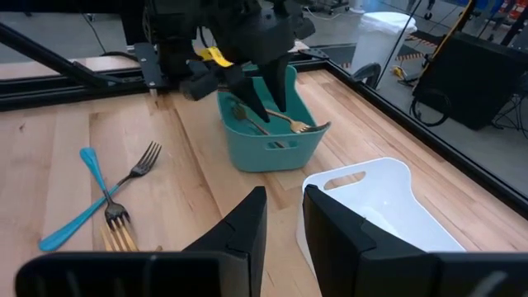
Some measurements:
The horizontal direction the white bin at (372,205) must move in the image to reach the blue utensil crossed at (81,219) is left.
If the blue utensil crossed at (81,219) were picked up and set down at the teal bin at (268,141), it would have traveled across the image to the right.
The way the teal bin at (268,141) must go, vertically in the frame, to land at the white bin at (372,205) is down.
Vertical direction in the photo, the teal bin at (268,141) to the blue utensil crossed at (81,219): down.
